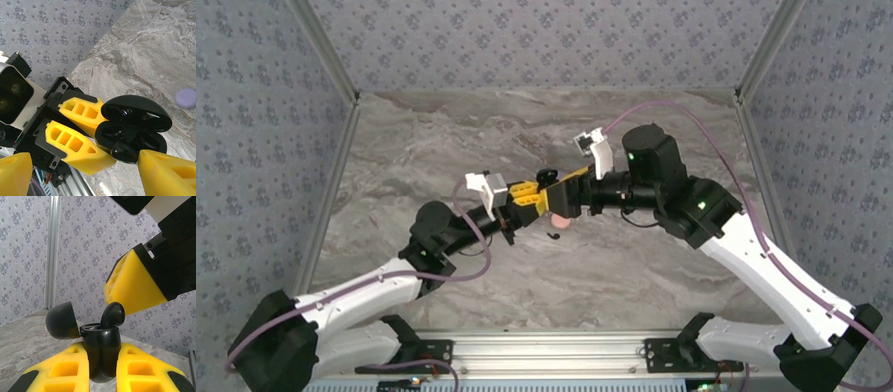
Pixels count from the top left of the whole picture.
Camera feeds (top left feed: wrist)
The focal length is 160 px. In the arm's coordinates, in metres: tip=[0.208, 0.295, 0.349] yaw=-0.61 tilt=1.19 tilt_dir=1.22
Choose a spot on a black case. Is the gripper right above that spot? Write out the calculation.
Black case: pixel (135, 122)
Going straight down, the gripper lands at: (113, 171)
Gap right in the picture ≈ 0.027 m
Gap up in the picture ≈ 0.025 m
Picture right, in the arm's axes = (cos(yaw), sin(yaw)) = (cos(-0.61), sin(-0.61)) = (0.820, -0.573)
Picture up, in the arm's axes = (-sin(yaw), cos(yaw)) = (0.573, 0.820)
Move = gap right × picture right + gap up × picture up = 0.027 × (0.820, -0.573) + 0.025 × (0.573, 0.820) = (0.036, 0.005) m
New position = tip + move = (0.208, 0.295) + (0.036, 0.005) = (0.244, 0.300) m
Length of the move = √(0.036² + 0.005²) = 0.036 m
Lined up (within 0.02 m)? 0.036 ≥ 0.02, so no
